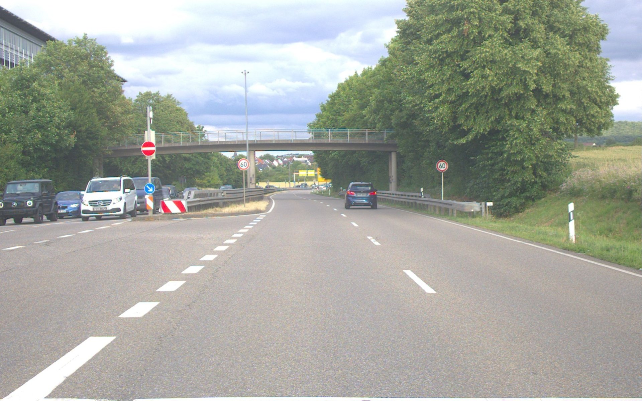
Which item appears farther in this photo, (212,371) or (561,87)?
(561,87)

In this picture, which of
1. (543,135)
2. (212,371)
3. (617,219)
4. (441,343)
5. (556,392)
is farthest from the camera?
(543,135)

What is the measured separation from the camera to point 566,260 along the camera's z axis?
2193 cm

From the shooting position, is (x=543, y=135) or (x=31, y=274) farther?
(x=543, y=135)

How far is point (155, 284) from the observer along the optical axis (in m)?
16.8

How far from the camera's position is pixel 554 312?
1348 centimetres

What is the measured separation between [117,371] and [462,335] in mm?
3707

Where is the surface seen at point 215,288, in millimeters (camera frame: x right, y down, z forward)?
(-1462, 1296, 16227)

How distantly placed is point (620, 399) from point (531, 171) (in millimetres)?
42370

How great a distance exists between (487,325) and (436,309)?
157 cm

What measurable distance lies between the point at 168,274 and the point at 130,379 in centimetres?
998

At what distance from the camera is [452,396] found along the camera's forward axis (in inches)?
319

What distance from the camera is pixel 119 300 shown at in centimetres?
1469

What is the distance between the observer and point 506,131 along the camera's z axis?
53006 millimetres

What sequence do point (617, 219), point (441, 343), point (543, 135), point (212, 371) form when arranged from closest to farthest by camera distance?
1. point (212, 371)
2. point (441, 343)
3. point (617, 219)
4. point (543, 135)

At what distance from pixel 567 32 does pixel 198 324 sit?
43397 millimetres

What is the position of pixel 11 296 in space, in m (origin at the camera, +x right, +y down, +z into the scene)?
(-4.10, 1.33, 15.29)

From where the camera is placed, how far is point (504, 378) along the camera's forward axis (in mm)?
8881

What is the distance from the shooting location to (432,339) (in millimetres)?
11076

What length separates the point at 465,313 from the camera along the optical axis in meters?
13.2

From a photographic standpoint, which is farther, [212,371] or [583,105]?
[583,105]

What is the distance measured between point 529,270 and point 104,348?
10.7 metres

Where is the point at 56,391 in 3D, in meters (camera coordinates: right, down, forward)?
(-1.89, 1.40, 8.25)
